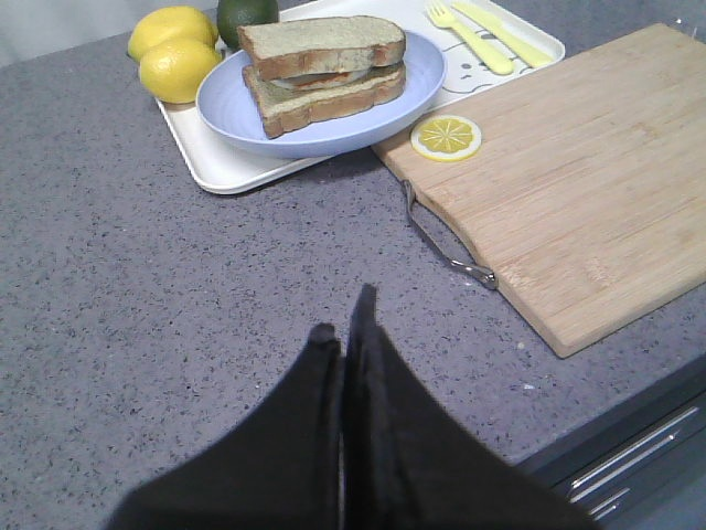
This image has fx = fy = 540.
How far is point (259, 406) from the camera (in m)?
0.080
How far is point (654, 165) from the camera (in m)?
0.403
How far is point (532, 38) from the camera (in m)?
0.559
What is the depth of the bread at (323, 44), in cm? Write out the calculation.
Physical size ≈ 13.7 cm
Endpoints: (249, 53), (405, 36)
Size in the image = √((405 − 249)² + (53 − 36)²) = 157 px
Distance from the camera = focal length × physical size ÷ size in the image = 540 × 13.7 ÷ 157 = 47.1 cm
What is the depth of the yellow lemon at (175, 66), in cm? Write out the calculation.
Physical size ≈ 6.3 cm
Endpoints: (157, 96), (193, 39)
Size in the image = √((193 − 157)² + (96 − 39)²) = 67 px
Distance from the camera = focal length × physical size ÷ size in the image = 540 × 6.3 ÷ 67 = 50.8 cm
